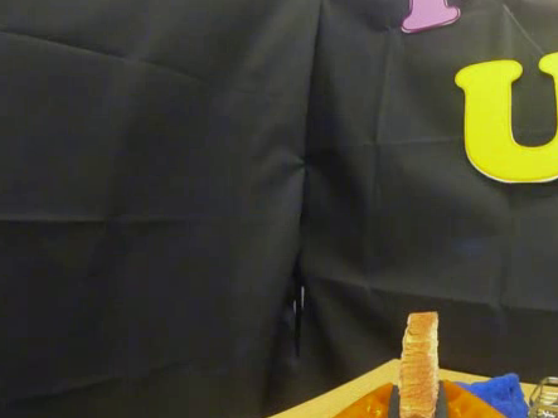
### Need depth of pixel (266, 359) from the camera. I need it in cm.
105.7 centimeters

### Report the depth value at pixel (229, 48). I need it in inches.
38.2 inches

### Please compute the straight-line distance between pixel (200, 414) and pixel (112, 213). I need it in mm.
579 millimeters

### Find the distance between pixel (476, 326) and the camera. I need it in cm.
72.6 centimeters

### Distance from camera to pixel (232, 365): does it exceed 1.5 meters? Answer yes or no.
No

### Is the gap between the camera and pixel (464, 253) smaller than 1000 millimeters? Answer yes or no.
Yes

